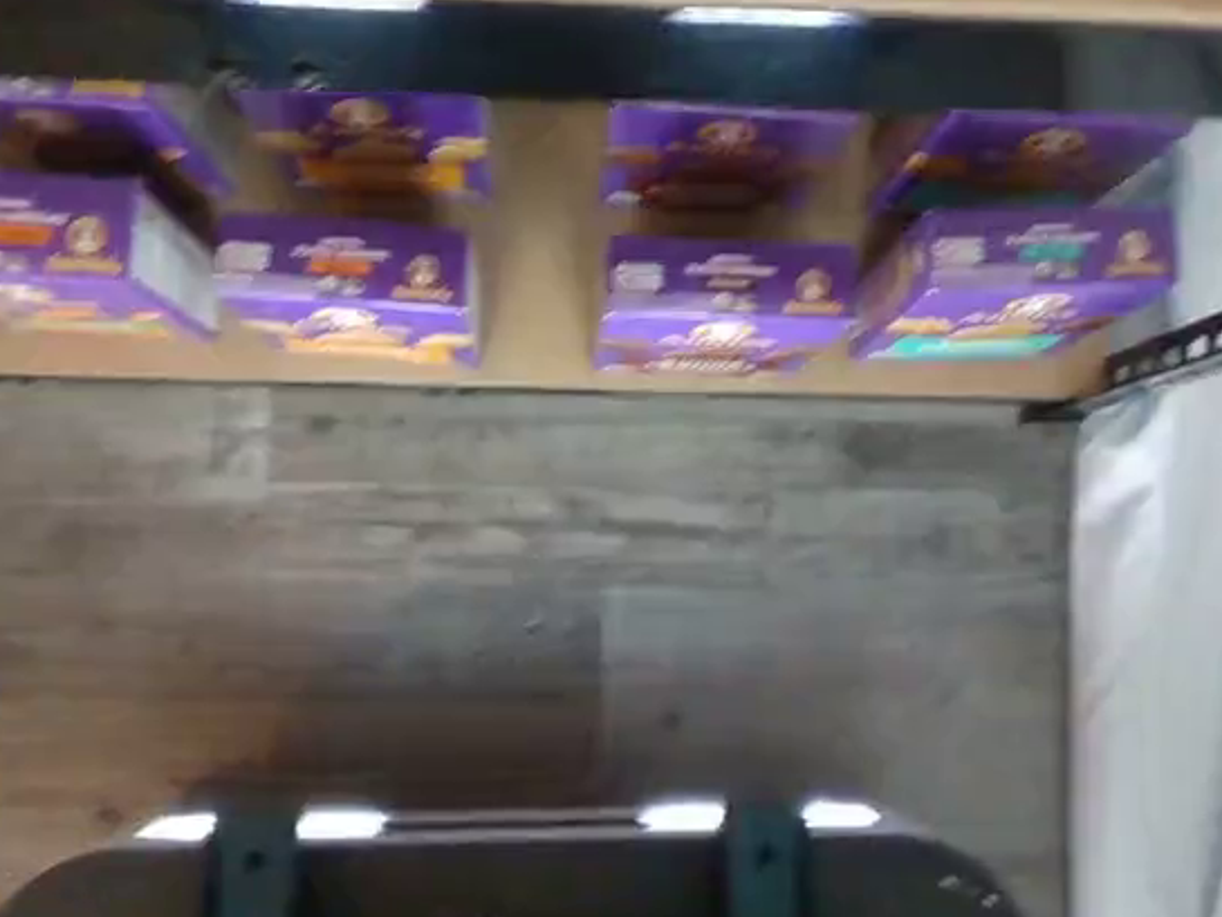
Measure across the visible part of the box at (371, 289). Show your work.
Actual size ≈ 13.9 cm
Endpoints: (217, 274), (474, 300)
Apparent size = sqrt((474 - 217)^2 + (300 - 274)^2) = 258 px
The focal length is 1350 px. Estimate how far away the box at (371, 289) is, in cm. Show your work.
Depth = focal length * actual size / apparent size = 1350 * 13.9 / 258 = 72.7 cm
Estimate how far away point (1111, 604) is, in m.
0.954
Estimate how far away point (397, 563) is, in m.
0.994
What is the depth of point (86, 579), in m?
0.987
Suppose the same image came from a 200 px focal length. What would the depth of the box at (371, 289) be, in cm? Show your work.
Depth = focal length * actual size / apparent size = 200 * 13.9 / 258 = 10.8 cm
